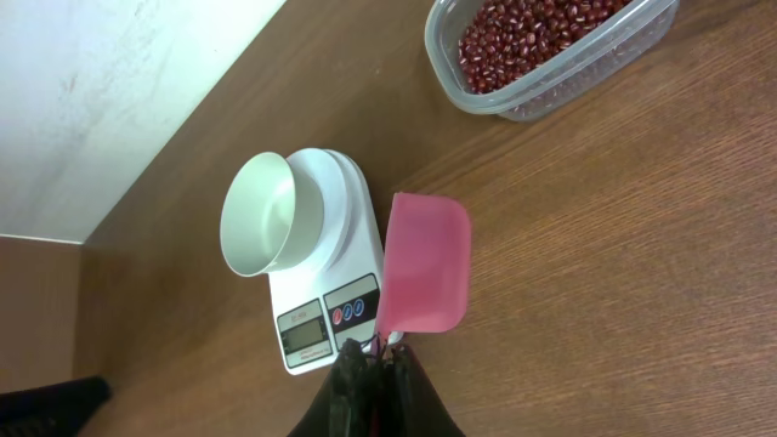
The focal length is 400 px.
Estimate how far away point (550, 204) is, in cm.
28.7
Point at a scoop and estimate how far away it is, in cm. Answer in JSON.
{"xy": [421, 307], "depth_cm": 10.3}
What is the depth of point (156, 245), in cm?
70.6
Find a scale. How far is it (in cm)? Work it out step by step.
Location: (324, 291)
Opposite edges: (325, 151), (325, 364)
Span in the image = 364 - 151 = 213 px
Actual span ≈ 20.7 cm
Depth = focal length · actual span / span in the image = 400 · 20.7 / 213 = 38.9 cm
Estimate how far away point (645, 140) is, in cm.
25.7
